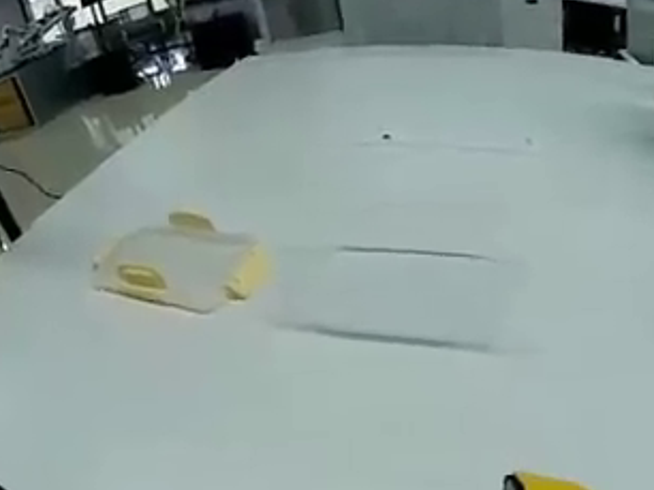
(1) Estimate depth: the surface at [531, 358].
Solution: The distance from the camera to the surface at [531, 358] is 12.3 in.
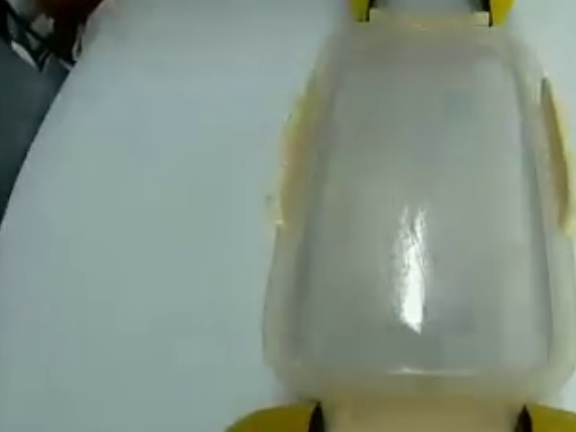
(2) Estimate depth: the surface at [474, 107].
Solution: The distance from the camera to the surface at [474, 107] is 6.6 in.
